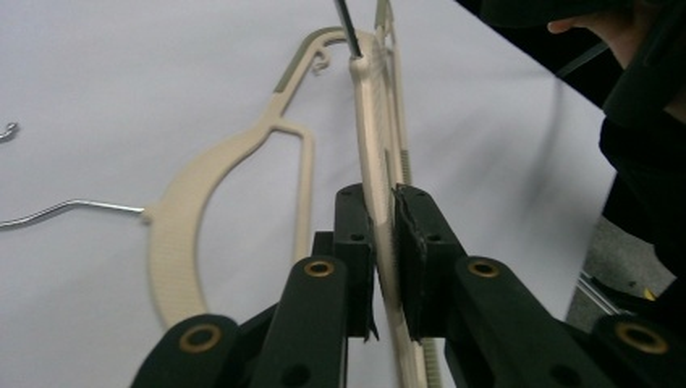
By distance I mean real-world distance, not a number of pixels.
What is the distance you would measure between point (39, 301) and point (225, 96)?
13.7 centimetres

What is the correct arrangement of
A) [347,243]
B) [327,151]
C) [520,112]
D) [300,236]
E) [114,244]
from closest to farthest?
[347,243] → [114,244] → [300,236] → [327,151] → [520,112]

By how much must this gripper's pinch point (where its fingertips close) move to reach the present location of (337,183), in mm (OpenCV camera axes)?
(-13, -12, 93)

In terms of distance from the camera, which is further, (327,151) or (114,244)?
(327,151)

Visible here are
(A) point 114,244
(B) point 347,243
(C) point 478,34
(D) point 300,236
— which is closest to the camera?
(B) point 347,243

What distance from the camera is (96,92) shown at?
0.600 ft

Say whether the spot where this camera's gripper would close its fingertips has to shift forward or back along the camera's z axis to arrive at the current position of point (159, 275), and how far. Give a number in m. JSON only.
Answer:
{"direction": "forward", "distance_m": 0.030}

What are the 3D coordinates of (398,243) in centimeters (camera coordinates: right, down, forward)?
(1.5, 1.3, 9.3)

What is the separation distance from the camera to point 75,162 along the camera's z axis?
6.25 inches

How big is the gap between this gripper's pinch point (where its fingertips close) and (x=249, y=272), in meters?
0.075

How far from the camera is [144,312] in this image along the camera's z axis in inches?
5.32

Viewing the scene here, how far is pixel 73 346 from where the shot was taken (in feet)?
0.400

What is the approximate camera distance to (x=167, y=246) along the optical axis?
151 millimetres

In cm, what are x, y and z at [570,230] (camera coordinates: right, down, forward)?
(16.8, 2.7, 25.6)

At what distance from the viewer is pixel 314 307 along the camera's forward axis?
6.0 cm

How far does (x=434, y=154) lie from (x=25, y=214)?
227mm

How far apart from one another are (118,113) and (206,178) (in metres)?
0.058

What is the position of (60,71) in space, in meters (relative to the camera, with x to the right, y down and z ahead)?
(-0.148, -0.064, 0.183)

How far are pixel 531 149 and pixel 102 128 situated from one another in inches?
12.23

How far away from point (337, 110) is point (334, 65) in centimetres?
5.1

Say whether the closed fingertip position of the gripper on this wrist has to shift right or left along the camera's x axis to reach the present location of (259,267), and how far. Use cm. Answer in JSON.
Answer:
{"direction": "left", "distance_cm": 4.8}

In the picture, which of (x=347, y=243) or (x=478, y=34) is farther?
(x=478, y=34)

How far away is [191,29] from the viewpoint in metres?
0.237

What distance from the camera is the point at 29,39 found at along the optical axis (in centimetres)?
18.8

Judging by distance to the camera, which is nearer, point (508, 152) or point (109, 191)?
point (109, 191)

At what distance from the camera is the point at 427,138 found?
259mm

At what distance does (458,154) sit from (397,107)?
5.8 centimetres
